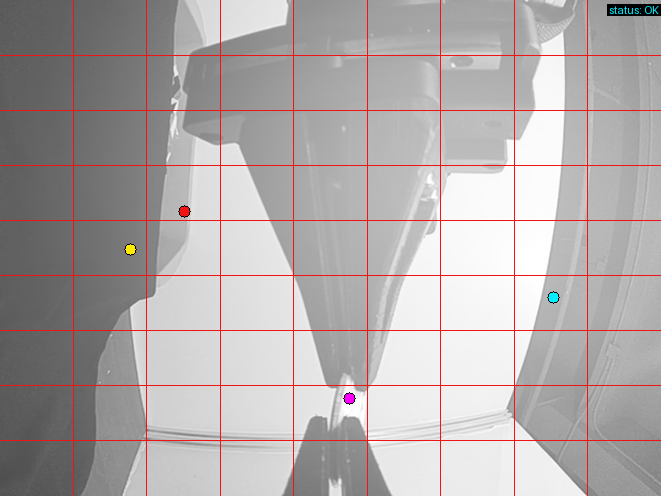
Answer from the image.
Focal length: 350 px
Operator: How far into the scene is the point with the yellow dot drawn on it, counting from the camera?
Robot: 320 mm
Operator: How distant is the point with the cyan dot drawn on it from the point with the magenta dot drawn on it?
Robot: 2462 mm
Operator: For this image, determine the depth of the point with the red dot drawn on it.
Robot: 572 mm
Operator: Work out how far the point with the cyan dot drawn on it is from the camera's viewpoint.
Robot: 2046 mm
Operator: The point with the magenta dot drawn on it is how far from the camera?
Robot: 93 mm
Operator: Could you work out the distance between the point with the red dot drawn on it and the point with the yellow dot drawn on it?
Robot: 265 mm
